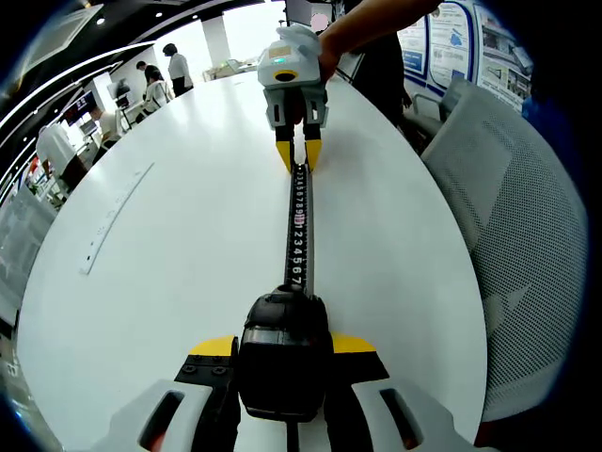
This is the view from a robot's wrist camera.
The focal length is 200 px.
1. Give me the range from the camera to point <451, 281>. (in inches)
around 6.3 inches
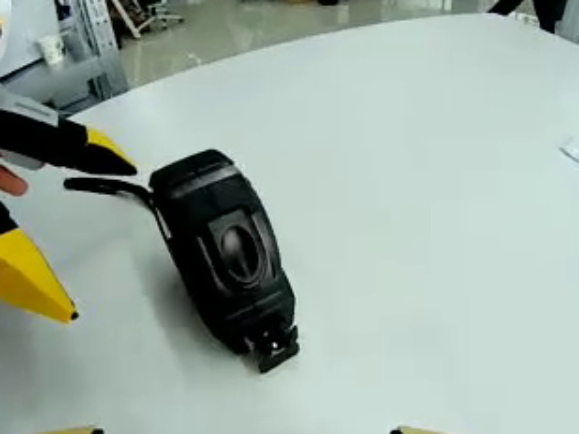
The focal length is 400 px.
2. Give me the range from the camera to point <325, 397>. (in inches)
around 7.0 inches
